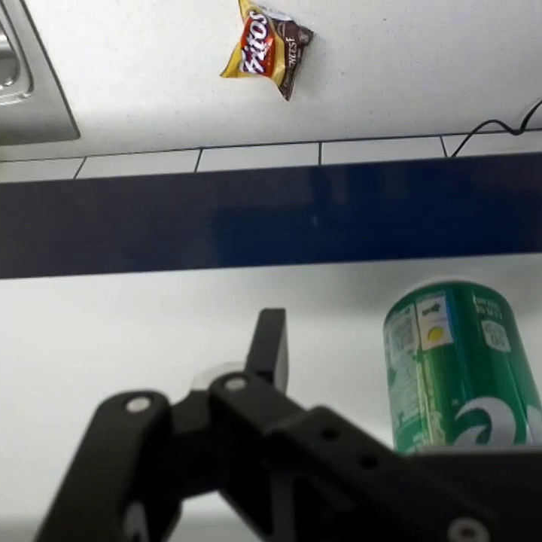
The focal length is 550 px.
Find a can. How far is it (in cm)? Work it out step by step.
Location: (458, 361)
Opposite edges: (386, 371), (527, 360)
Size in the image = √((527 − 386)² + (371 − 360)²) = 141 px
Real size ≈ 5.3 cm
Distance from the camera = focal length × real size ÷ size in the image = 550 × 5.3 ÷ 141 = 20.7 cm
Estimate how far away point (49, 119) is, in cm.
89.6
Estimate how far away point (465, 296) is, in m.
0.22
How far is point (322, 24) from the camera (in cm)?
79.5
